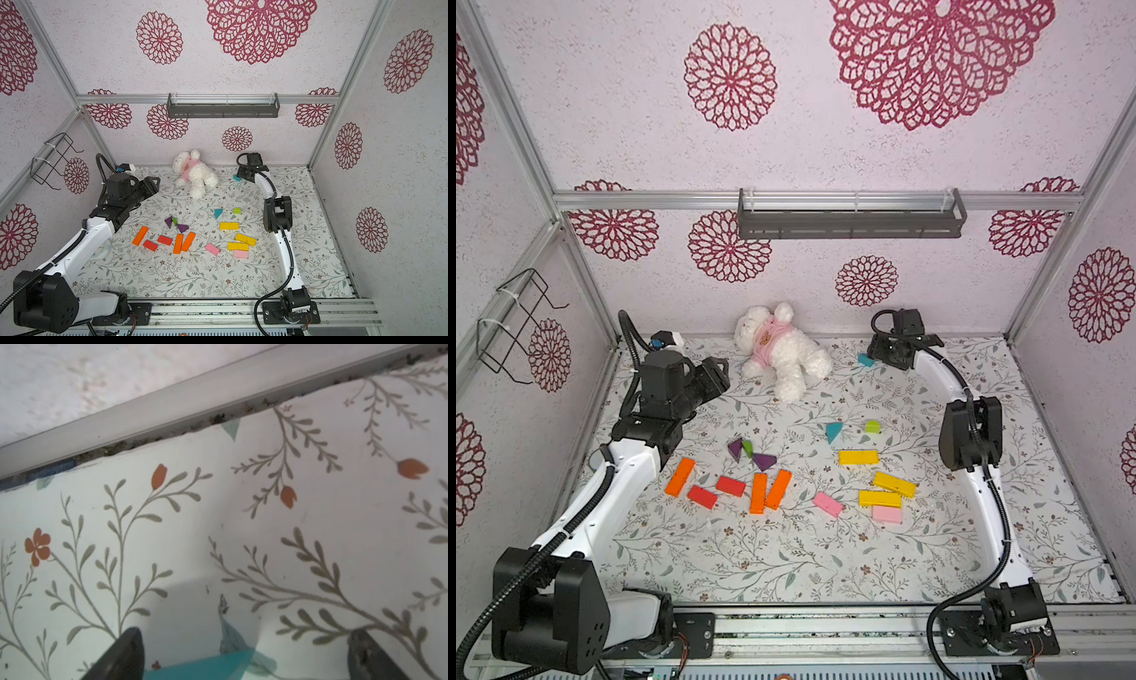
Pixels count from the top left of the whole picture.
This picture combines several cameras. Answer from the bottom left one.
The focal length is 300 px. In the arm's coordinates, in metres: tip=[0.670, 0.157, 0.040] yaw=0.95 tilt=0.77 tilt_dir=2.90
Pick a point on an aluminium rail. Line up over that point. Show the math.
Aluminium rail: pixel (239, 389)
Where the gripper would land: (264, 635)
Error right in the image ≈ -0.013 m
Error up in the image ≈ 0.099 m
Image right, in the arm's axes = (cos(yaw), sin(yaw)) = (cos(0.95), sin(0.95)) = (0.582, 0.813)
Image up, in the arm's axes = (-sin(yaw), cos(yaw)) = (-0.813, 0.582)
Move = error right · image right + error up · image up = -0.013 · (0.582, 0.813) + 0.099 · (-0.813, 0.582) = (-0.088, 0.047) m
Target = tip + move = (0.670, 0.157) + (-0.088, 0.047) = (0.582, 0.204) m
Length of the move = √((-0.088)² + 0.047²) = 0.100 m
Lined up before the move (within 0.02 m)? 0.100 ≥ 0.02, so no
